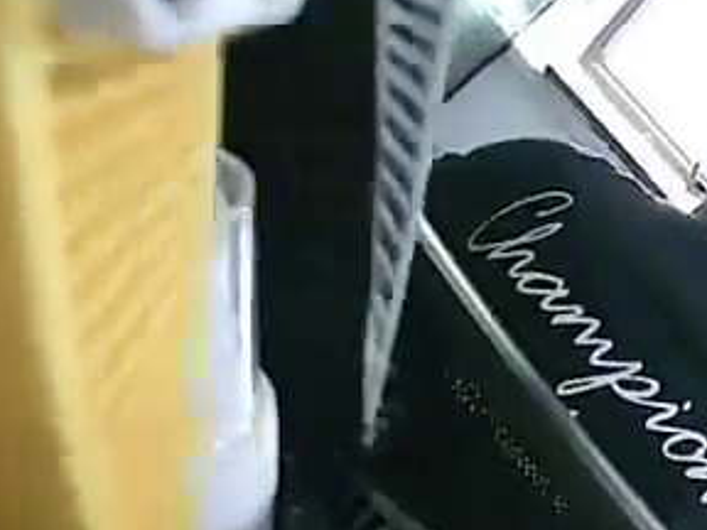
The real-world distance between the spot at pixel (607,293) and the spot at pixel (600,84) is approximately 1.335 meters.
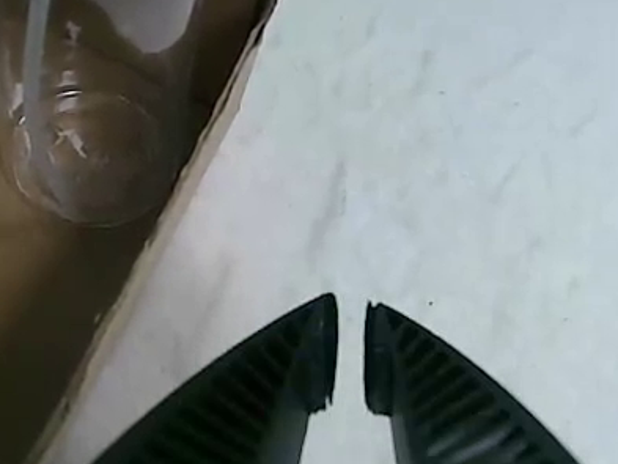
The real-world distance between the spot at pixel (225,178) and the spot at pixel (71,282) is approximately 0.051 meters.
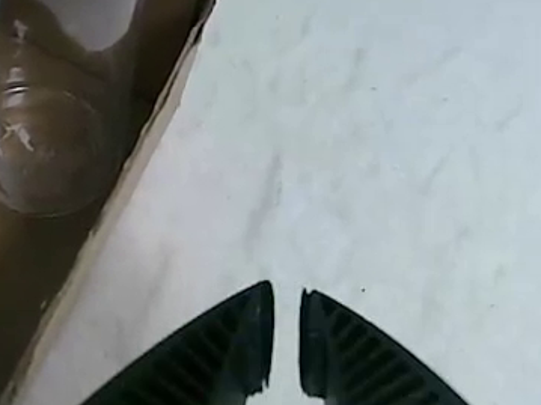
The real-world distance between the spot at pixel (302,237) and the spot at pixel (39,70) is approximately 0.086 meters.
